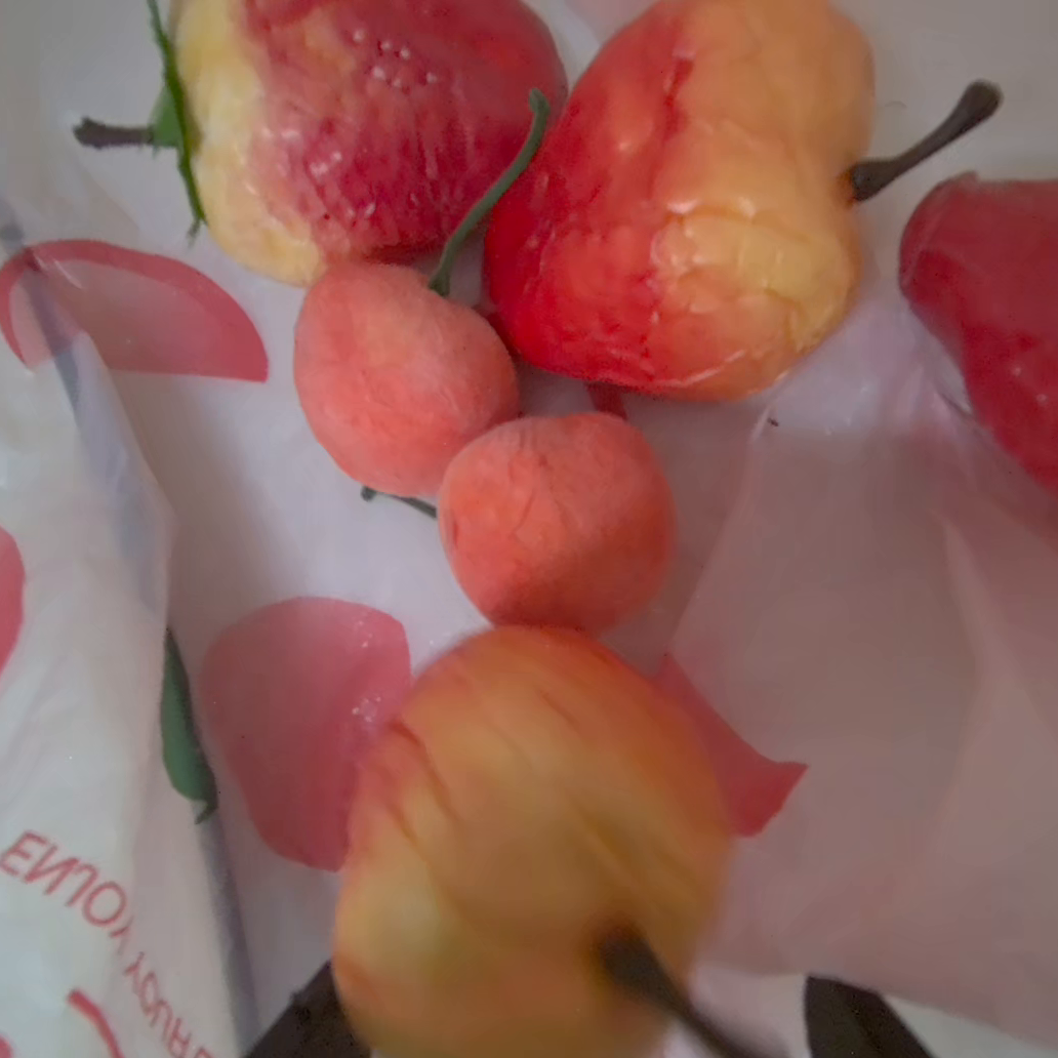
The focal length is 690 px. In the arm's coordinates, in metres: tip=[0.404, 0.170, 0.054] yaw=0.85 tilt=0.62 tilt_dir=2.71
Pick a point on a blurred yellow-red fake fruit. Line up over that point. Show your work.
Blurred yellow-red fake fruit: pixel (530, 862)
Going straight down, the gripper lands at: (579, 991)
Error right in the image ≈ -0.002 m
Error up in the image ≈ 0.019 m
Image right, in the arm's axes = (cos(yaw), sin(yaw)) = (cos(0.85), sin(0.85)) = (0.660, 0.751)
Image up, in the arm's axes = (-sin(yaw), cos(yaw)) = (-0.751, 0.660)
Move = error right × image right + error up × image up = -0.002 × (0.660, 0.751) + 0.019 × (-0.751, 0.660) = (-0.016, 0.011) m
Target = tip + move = (0.404, 0.170) + (-0.016, 0.011) = (0.388, 0.181) m
Distance to move = √((-0.016)² + 0.011²) = 0.019 m
Lined up already (within 0.02 m)? 0.019 < 0.02, so yes
